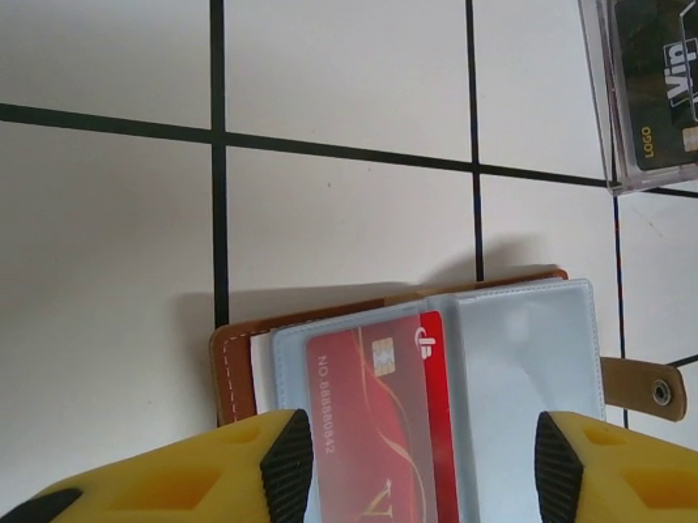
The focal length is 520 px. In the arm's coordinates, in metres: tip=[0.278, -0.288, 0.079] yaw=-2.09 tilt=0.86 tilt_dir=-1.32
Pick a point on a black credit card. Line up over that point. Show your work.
Black credit card: pixel (686, 67)
Where the gripper would land: (283, 388)
Error right in the image ≈ 0.184 m
Error up in the image ≈ 0.131 m
Image right, in the arm's axes = (cos(yaw), sin(yaw)) = (cos(-2.09), sin(-2.09)) = (-0.496, -0.868)
Image up, in the arm's axes = (-sin(yaw), cos(yaw)) = (0.868, -0.496)
Move = error right × image right + error up × image up = 0.184 × (-0.496, -0.868) + 0.131 × (0.868, -0.496) = (0.022, -0.225) m
New position = tip + move = (0.278, -0.288) + (0.022, -0.225) = (0.300, -0.513) m
Length of the move = √(0.022² + (-0.225)²) = 0.226 m
Lined up before moving (within 0.02 m)? 0.226 ≥ 0.02, so no
